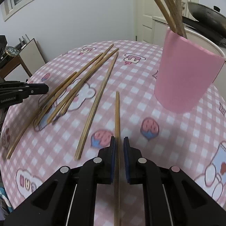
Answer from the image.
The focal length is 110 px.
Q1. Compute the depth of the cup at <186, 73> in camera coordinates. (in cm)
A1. Depth: 8.8 cm.

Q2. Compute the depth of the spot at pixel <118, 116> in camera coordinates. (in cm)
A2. Depth: 15.3 cm.

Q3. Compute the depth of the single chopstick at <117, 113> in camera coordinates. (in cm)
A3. Depth: 15.6 cm.

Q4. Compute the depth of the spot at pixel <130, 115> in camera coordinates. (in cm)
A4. Depth: 15.2 cm.

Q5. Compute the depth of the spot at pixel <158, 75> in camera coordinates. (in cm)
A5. Depth: 14.2 cm.

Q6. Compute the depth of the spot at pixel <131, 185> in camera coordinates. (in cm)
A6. Depth: 10.4 cm.

